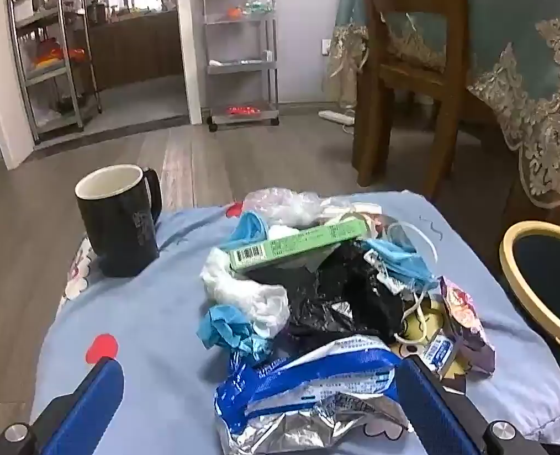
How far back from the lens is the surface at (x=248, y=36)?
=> 153 cm
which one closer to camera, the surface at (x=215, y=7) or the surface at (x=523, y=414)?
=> the surface at (x=523, y=414)
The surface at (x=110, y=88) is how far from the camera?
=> 299 cm
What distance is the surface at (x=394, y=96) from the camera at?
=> 97 cm
